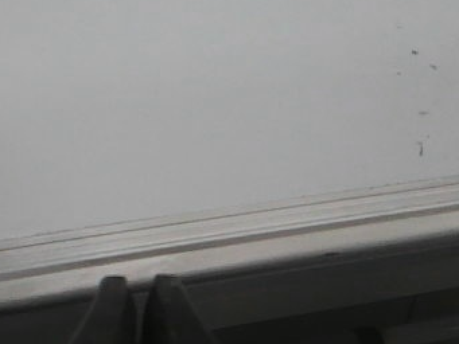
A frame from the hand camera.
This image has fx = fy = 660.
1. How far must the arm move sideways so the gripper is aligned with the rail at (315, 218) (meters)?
Around 0.056 meters right.
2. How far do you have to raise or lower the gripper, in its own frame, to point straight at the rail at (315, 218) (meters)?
It's 0.024 meters down.
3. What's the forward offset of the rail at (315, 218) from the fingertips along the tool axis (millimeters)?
Roughly 86 millimeters ahead of the tips.
